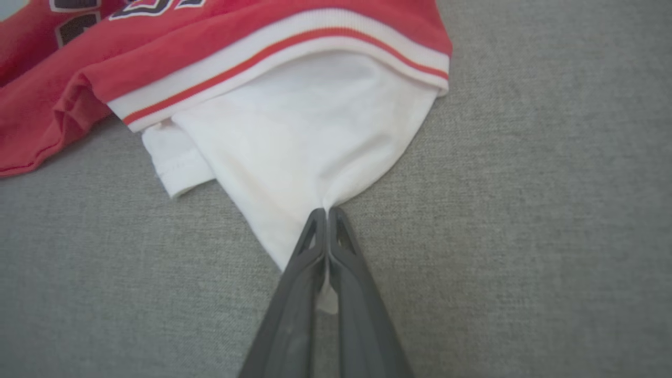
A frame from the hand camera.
> Tell me: the spot at (x=174, y=356) or the spot at (x=102, y=209), which is nearer the camera?
(A) the spot at (x=174, y=356) (B) the spot at (x=102, y=209)
A
> What's the depth of the white sleeve at pixel (x=310, y=142) in this frame?
(A) 11.8 cm (B) 7.1 cm
A
> Estimate depth: the spot at (x=78, y=345).
(A) 11.6 cm (B) 18.1 cm (C) 28.3 cm (D) 7.4 cm
A
> Report the depth value at the spot at (x=398, y=52).
(A) 11.0 cm (B) 5.8 cm (C) 21.0 cm
A
